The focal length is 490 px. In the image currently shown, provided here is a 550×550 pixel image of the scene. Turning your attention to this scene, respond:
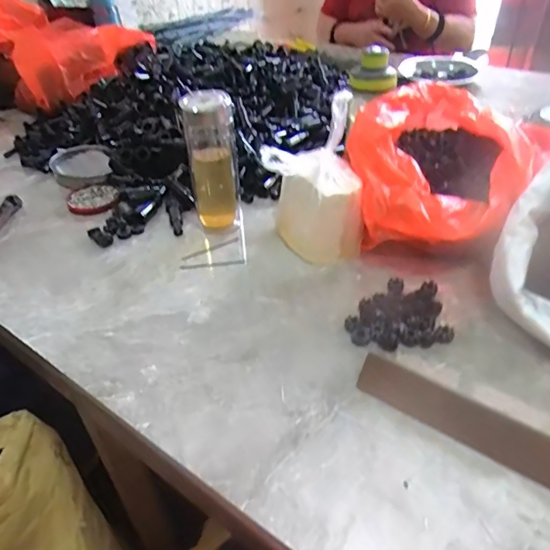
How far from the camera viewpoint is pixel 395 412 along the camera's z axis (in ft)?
1.447

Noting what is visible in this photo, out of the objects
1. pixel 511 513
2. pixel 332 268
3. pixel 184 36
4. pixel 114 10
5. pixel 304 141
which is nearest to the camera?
pixel 511 513

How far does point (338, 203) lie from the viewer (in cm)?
58.9

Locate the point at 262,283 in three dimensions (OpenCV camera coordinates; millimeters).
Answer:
(-15, 11, 591)

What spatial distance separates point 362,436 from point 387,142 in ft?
1.168

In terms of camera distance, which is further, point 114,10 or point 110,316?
point 114,10

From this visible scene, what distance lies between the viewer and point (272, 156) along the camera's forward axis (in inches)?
21.67

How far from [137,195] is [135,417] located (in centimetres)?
40.3

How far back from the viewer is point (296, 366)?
49.2cm

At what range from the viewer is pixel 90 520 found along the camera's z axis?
2.386ft

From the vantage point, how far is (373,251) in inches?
24.78

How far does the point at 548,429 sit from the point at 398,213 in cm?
26.2

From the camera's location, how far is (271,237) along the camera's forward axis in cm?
67.6

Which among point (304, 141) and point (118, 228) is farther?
point (304, 141)

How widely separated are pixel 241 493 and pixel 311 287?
0.875 ft

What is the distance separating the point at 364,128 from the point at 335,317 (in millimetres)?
241

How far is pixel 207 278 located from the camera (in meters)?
0.611

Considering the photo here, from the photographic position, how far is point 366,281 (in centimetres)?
59.6

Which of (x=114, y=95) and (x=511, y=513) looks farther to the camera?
(x=114, y=95)

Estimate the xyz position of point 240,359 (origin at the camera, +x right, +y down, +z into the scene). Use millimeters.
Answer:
(-36, 88, 504)

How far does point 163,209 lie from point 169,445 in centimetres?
39.4

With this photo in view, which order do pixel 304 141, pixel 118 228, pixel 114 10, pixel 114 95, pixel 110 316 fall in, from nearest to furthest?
pixel 110 316, pixel 118 228, pixel 304 141, pixel 114 95, pixel 114 10

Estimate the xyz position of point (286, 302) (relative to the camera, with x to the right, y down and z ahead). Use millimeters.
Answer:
(13, 32, 569)
